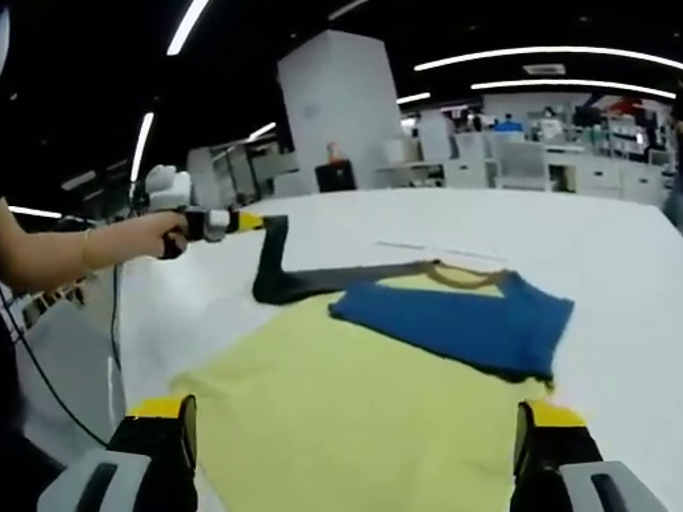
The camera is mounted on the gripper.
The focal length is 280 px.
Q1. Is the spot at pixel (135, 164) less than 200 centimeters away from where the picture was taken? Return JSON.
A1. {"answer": false}

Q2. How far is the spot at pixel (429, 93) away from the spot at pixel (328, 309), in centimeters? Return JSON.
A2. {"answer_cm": 653.7}

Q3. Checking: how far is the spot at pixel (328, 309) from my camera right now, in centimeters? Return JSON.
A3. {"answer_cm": 39.2}

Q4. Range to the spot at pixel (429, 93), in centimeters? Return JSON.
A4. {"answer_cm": 537.9}

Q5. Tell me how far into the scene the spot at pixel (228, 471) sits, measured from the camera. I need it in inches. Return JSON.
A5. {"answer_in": 6.9}

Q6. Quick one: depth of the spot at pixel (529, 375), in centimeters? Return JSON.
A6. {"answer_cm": 19.5}

